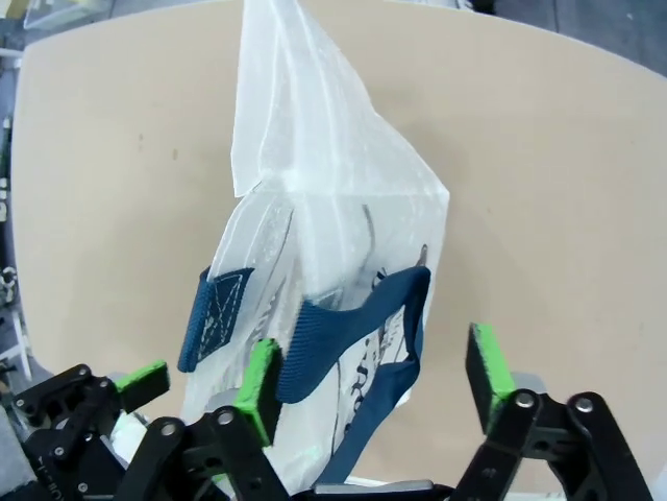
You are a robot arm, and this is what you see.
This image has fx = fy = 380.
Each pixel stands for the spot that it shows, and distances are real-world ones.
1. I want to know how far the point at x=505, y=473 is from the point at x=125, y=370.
20.9 inches.
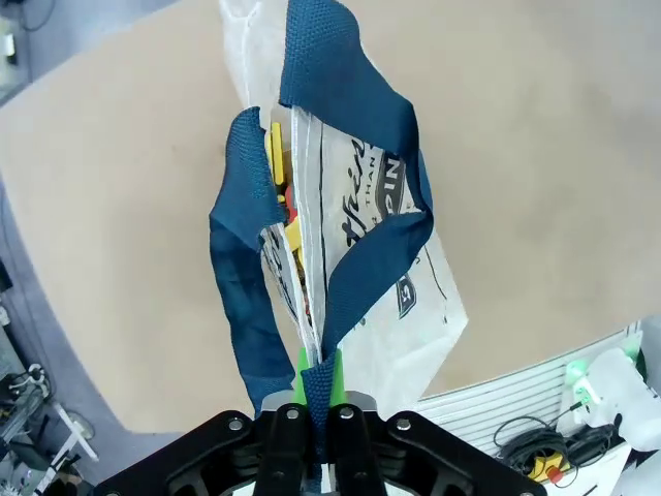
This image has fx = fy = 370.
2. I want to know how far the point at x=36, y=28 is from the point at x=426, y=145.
64.7 inches.
